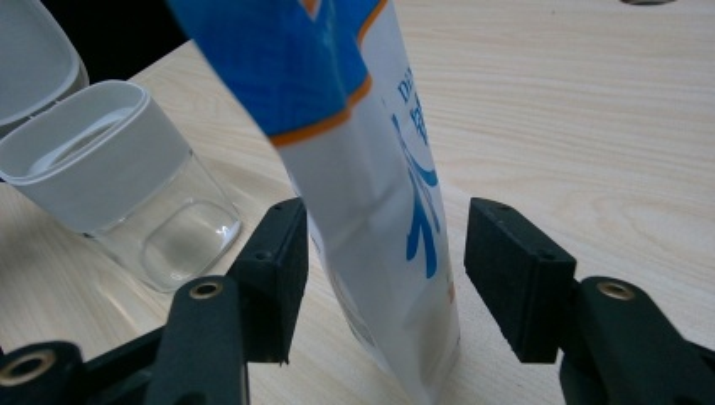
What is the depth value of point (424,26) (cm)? About 38.7 cm from the camera.
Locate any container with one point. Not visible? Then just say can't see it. (118,181)
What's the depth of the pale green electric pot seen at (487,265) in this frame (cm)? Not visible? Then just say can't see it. can't see it
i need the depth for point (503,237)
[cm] The camera is 8.2 cm from point (503,237).
